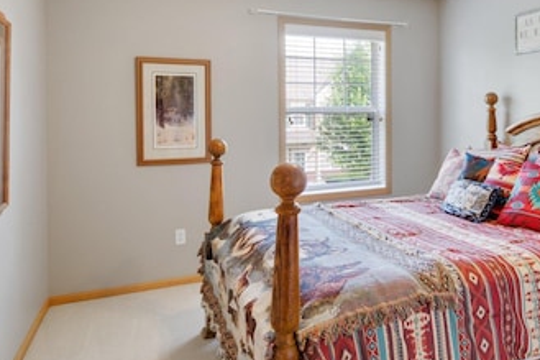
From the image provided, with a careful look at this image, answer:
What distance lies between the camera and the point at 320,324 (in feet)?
5.13

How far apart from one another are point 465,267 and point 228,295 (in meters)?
1.03

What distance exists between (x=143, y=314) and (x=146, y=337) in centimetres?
36

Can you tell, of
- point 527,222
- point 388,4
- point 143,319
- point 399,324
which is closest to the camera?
point 399,324

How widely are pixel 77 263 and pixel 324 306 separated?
2.68 m

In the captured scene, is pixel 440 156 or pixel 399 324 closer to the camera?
pixel 399 324

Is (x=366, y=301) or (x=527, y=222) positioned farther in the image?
(x=527, y=222)

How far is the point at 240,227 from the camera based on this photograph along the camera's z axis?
2584 millimetres

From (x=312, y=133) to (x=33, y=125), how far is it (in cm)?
203

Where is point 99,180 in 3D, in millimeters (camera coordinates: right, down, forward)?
(-1197, -32, 3790)

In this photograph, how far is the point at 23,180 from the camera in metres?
3.07

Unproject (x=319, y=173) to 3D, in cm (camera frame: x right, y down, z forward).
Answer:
(47, -7, 424)

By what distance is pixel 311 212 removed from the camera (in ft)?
9.77

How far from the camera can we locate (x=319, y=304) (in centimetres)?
164

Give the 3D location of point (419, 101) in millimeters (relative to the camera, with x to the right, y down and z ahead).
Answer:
(1459, -764, 4309)

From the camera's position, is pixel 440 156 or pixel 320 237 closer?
pixel 320 237

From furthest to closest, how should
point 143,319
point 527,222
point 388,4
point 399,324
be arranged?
point 388,4 → point 143,319 → point 527,222 → point 399,324

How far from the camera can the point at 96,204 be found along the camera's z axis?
3809 millimetres

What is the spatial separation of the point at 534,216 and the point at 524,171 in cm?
33

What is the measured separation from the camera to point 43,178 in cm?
360

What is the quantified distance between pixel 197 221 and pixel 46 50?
1.63 meters

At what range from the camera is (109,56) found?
144 inches

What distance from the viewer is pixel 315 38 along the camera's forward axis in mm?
4069
